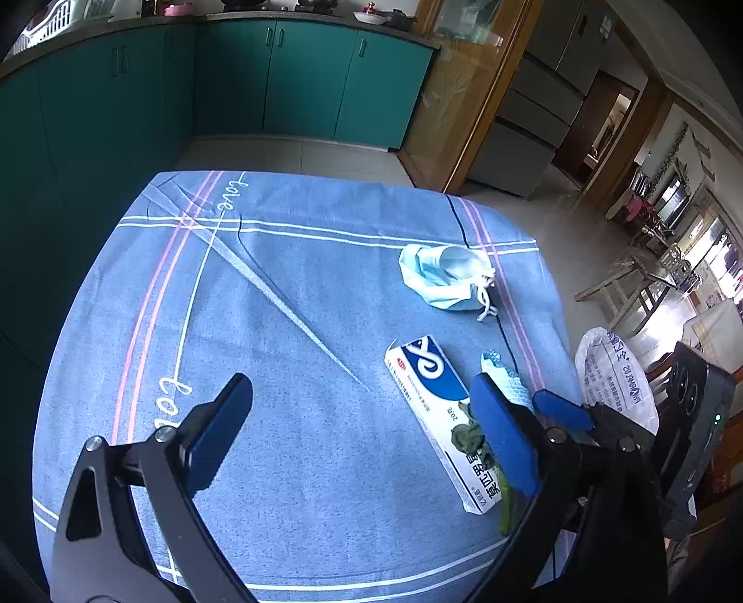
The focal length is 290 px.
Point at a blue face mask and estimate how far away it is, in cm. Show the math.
Position in the image: (452, 277)
Endpoints: (442, 308), (457, 245)
Span in the image = √((457 - 442)² + (308 - 245)²) = 65 px
Actual span ≈ 5.6 cm
Depth = focal length × actual span / span in the image = 290 × 5.6 / 65 = 25.0 cm
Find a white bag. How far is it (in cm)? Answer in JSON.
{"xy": [599, 350], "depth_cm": 35.4}
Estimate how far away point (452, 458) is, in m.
0.155
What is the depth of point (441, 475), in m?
0.165
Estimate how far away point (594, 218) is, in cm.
242.0
